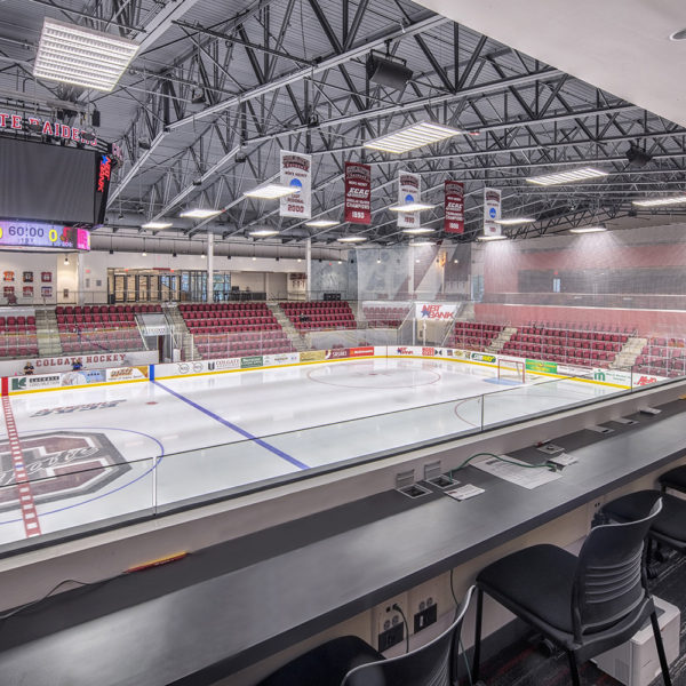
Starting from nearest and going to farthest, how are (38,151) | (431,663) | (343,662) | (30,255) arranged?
(431,663), (343,662), (38,151), (30,255)

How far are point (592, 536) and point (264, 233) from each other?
25379 millimetres

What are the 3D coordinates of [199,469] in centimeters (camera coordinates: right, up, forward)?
(-69, -61, 254)

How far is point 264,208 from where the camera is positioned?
26938mm

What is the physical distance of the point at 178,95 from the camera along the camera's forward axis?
12422mm

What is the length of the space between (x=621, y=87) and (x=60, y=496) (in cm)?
483

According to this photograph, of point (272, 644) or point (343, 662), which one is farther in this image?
point (343, 662)

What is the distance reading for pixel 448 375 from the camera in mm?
17547

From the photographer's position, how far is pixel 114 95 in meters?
12.8

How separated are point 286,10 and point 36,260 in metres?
21.1

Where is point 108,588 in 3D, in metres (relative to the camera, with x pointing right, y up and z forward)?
(-0.88, -0.92, 1.99)

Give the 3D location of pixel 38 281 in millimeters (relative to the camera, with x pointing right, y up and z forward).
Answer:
(-14475, 2906, 25156)

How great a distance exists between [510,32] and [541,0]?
0.45 metres

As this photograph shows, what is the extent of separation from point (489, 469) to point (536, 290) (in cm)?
2414

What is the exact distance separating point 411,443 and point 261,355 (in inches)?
605

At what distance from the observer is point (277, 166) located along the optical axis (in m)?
20.7

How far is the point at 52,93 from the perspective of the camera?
13000 millimetres

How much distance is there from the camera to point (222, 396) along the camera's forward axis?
14.1m

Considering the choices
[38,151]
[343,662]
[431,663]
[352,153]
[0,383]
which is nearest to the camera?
[431,663]

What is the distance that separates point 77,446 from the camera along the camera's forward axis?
30.8 feet

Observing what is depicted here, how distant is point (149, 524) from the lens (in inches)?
85.7

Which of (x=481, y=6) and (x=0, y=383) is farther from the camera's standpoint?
(x=0, y=383)
